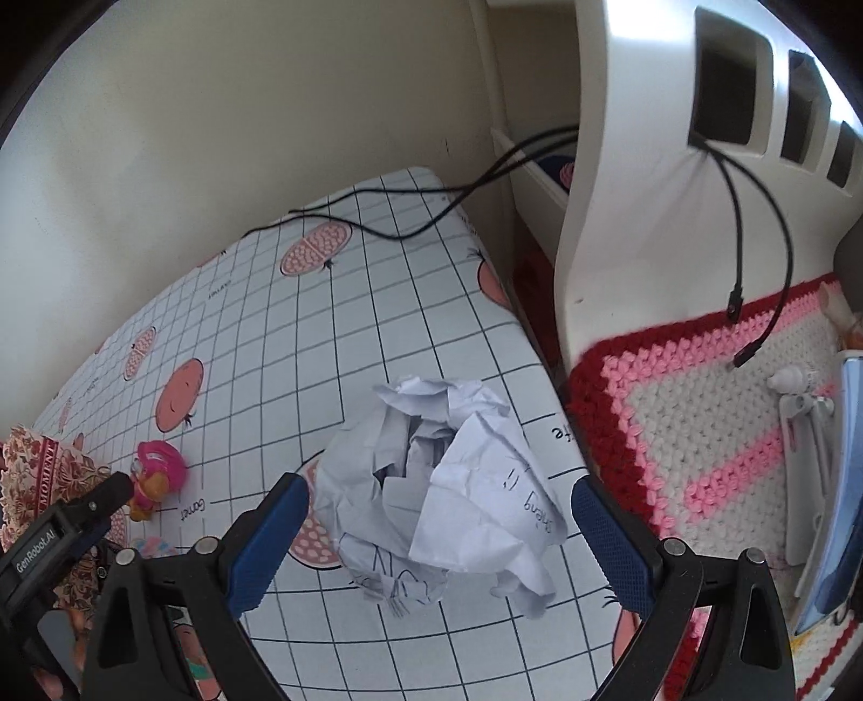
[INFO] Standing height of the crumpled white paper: 65 millimetres.
